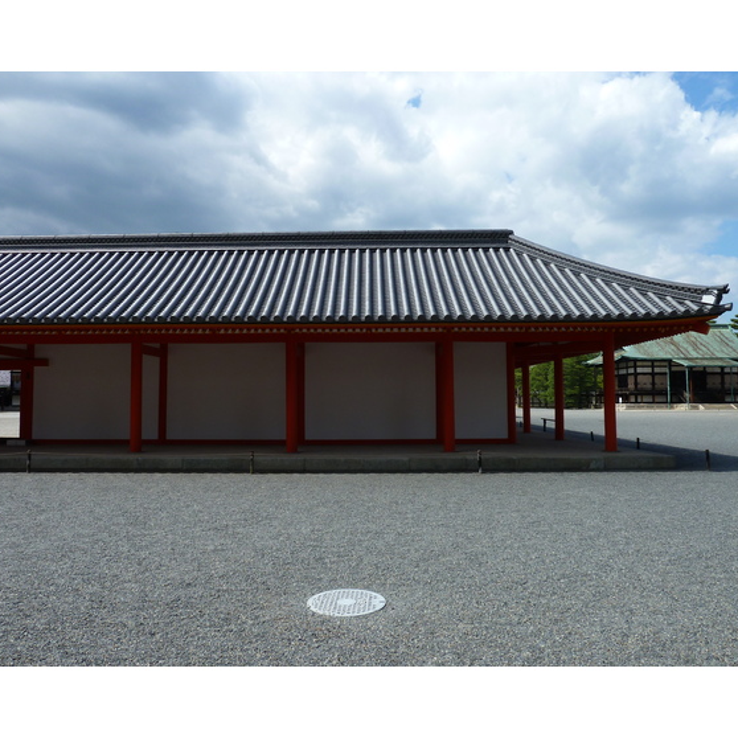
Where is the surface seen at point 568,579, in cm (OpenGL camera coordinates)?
(170, -180, -489)

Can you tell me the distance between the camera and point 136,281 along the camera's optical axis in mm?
13244

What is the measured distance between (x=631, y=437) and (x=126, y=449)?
15137 mm

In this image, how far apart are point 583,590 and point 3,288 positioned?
45.0 ft

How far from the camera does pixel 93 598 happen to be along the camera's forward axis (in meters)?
4.39

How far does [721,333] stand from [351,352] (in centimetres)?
4420

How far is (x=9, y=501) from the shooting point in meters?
8.17

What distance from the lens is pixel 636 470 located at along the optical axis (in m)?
11.0

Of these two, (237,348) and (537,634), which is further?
(237,348)

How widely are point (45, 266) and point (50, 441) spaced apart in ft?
14.7

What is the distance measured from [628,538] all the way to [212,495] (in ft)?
18.9

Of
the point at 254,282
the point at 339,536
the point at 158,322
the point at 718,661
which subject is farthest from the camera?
the point at 254,282

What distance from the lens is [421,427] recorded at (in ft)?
45.4

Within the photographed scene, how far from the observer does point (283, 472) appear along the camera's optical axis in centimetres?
1081

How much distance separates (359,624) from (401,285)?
959cm

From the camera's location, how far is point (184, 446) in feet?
43.4

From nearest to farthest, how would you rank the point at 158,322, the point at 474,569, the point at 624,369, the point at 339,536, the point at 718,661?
1. the point at 718,661
2. the point at 474,569
3. the point at 339,536
4. the point at 158,322
5. the point at 624,369

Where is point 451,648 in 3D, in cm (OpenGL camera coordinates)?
(52, -175, -357)

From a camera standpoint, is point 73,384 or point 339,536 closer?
point 339,536

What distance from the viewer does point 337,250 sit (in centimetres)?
1485

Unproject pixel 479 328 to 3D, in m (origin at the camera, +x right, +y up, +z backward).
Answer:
(2.16, 0.79, -11.21)

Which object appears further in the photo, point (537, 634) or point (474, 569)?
point (474, 569)

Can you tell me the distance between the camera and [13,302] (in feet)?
39.9
